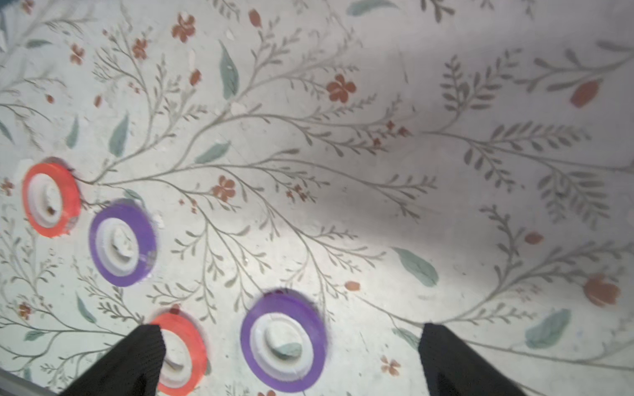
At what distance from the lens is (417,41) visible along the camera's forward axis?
0.454 feet

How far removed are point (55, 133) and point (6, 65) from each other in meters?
0.07

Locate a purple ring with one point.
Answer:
[283, 343]

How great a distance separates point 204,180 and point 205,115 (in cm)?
3.8

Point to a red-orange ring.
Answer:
(193, 354)

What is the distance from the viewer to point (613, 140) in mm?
130

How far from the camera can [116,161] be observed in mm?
190

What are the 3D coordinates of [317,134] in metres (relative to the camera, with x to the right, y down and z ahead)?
(0.000, -0.033, 0.155)

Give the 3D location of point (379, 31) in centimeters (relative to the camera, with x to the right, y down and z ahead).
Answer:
(3.1, -7.8, 14.1)

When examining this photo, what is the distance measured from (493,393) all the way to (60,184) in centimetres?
27.3

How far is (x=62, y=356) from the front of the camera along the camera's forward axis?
0.23m

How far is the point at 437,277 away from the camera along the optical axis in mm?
154

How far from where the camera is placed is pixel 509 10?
129 mm

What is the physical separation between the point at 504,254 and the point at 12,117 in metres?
0.36

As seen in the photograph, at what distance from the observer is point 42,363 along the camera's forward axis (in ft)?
0.78

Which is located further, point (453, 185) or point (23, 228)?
point (23, 228)

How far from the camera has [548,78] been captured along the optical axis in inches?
5.14

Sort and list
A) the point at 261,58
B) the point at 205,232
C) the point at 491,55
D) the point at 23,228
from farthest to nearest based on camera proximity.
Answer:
1. the point at 23,228
2. the point at 205,232
3. the point at 261,58
4. the point at 491,55

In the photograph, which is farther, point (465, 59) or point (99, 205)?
point (99, 205)
